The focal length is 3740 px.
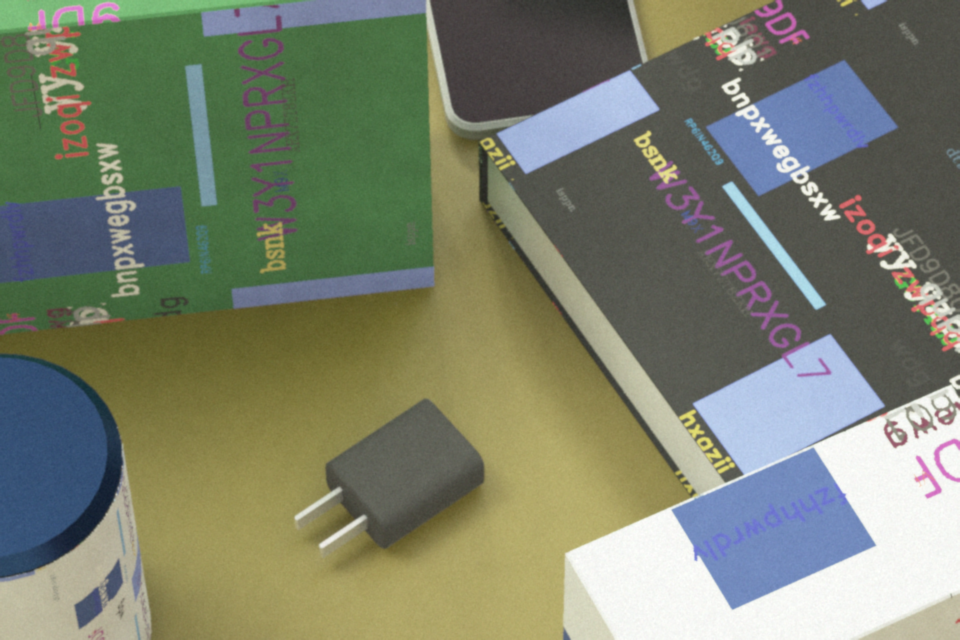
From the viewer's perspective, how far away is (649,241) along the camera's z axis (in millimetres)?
1185

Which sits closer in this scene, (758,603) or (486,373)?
(758,603)

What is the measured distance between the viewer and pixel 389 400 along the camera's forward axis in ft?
3.913

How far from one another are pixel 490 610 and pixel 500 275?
0.124 metres

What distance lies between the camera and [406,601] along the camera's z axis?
1153mm

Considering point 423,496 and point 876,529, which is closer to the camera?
point 876,529

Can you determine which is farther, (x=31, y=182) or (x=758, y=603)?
(x=31, y=182)

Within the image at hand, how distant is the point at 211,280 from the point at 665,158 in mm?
151

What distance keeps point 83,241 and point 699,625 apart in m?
0.242

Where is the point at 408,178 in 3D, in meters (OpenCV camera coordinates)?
(-0.022, -0.044, 1.164)

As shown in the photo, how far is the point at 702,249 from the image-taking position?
118.3 cm

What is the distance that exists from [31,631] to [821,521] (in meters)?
0.229

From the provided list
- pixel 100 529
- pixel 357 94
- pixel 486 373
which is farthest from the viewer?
pixel 486 373

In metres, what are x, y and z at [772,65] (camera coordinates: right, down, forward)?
(0.096, -0.083, 1.223)

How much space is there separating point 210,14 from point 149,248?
11.8 centimetres

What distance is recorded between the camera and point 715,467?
44.83 inches

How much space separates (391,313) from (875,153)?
0.164m

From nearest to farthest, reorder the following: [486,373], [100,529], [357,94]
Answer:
[100,529] → [357,94] → [486,373]

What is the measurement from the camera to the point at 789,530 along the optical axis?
3.543 feet

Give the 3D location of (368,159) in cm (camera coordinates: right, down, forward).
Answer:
(-3.4, -4.9, 115.3)

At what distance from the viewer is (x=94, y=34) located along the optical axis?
3.556 feet

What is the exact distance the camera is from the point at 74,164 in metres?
1.135

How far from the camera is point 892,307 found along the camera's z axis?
1170 mm
